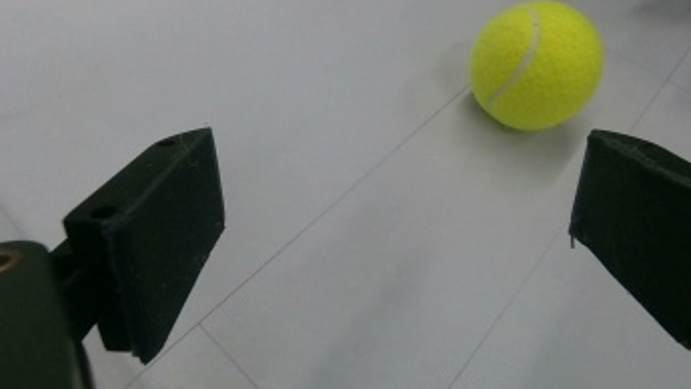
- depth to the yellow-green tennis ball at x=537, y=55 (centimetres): 20
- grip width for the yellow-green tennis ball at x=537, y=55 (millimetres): 63
